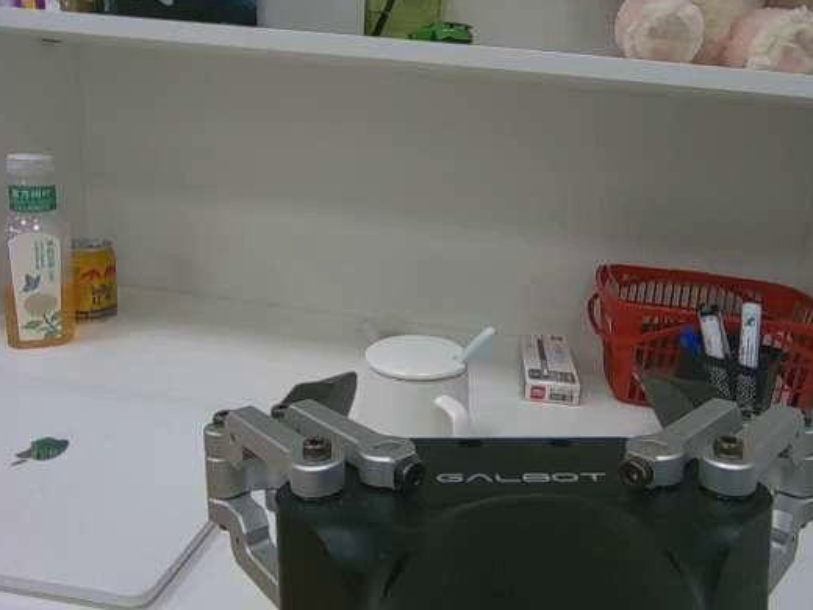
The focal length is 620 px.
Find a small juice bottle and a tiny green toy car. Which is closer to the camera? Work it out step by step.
Small juice bottle: at (38, 243), depth ≈ 63.2 cm
Tiny green toy car: at (447, 32), depth ≈ 56.3 cm
Compare the depths: 56.3 < 63.2
Closer to the camera: tiny green toy car
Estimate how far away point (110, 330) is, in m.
0.721
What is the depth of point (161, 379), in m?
0.619
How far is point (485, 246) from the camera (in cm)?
80.5
